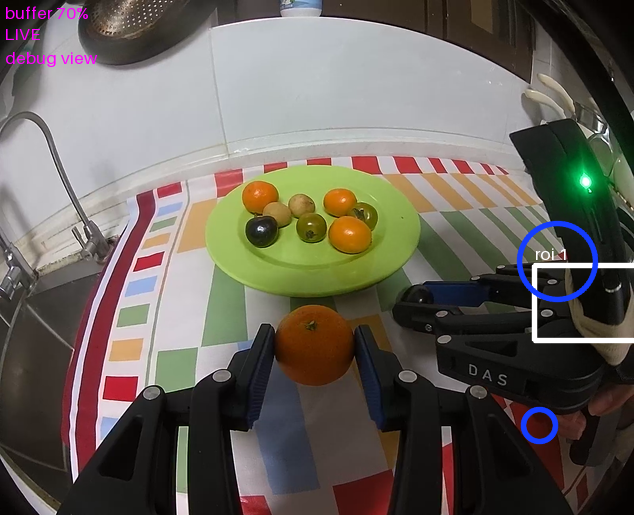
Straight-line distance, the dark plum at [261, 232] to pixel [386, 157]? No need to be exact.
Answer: ~26 centimeters
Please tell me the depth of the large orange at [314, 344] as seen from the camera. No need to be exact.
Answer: ~10 centimeters
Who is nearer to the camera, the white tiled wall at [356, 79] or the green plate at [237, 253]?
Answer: the green plate
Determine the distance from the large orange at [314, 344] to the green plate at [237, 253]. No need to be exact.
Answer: ~13 centimeters
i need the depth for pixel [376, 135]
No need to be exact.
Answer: ~34 centimeters
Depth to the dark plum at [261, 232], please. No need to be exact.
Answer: ~21 centimeters
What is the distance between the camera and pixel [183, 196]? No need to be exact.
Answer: ~31 centimeters
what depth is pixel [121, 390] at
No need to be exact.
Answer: ~13 centimeters
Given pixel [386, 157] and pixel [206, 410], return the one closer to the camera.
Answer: pixel [206, 410]
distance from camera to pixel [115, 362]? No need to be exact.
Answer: ~15 centimeters
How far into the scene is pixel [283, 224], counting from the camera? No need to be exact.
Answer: ~24 centimeters
